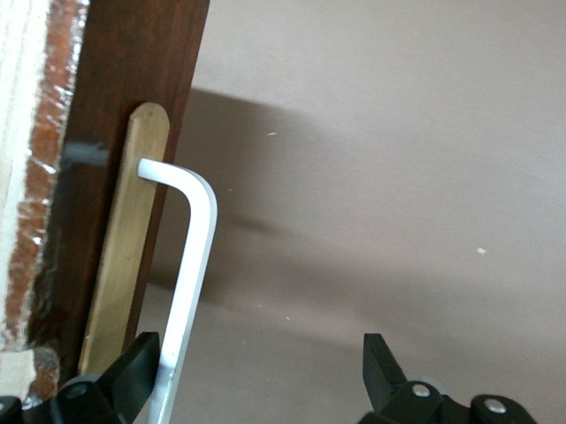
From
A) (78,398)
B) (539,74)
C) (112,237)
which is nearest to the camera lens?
(78,398)

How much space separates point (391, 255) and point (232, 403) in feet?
0.623

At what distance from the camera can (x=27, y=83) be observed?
0.103 metres

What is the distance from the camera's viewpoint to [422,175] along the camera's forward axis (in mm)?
271

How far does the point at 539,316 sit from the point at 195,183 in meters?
0.293

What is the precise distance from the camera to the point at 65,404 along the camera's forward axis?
100mm

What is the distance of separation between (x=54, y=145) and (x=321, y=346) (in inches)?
9.85

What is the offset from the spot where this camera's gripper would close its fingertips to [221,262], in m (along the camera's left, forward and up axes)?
(0.044, 0.126, 0.022)

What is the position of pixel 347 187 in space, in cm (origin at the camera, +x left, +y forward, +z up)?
(-4.9, 27.6, 2.3)

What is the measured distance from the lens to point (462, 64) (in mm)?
261

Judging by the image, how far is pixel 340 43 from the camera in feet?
0.876

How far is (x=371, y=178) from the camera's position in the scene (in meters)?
0.274

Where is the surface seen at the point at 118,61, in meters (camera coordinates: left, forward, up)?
(0.057, 0.115, 0.052)

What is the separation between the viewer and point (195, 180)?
0.127 m

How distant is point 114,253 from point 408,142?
0.224 meters

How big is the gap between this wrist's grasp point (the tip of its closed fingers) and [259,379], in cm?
15.6

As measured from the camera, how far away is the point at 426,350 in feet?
0.927

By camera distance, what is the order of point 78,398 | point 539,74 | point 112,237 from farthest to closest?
point 539,74 > point 112,237 > point 78,398

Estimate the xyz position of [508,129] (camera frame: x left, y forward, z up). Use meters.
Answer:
(-0.172, 0.262, 0.067)

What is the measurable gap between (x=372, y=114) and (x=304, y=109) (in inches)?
2.12

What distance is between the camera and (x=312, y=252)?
0.930ft

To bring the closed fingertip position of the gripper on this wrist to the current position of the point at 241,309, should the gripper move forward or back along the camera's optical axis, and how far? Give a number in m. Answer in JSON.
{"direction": "forward", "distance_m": 0.128}

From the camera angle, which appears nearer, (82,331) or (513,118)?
(82,331)

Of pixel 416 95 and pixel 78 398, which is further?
pixel 416 95

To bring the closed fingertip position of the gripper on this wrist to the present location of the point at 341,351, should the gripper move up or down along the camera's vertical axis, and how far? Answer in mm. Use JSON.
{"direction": "down", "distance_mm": 52}

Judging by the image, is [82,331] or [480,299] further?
[480,299]

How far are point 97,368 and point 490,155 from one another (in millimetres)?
290
